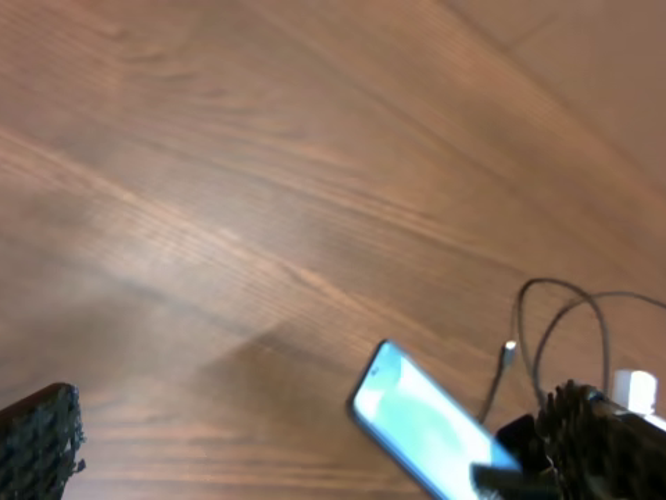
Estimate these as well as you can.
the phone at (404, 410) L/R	Right
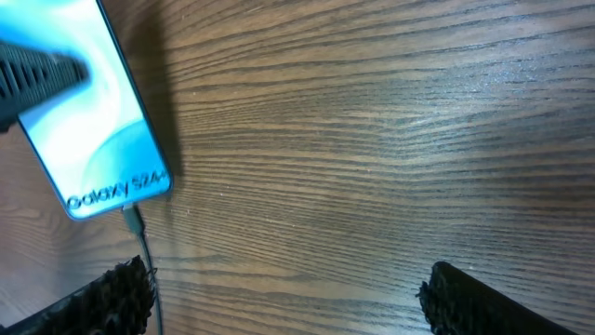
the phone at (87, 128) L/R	Left
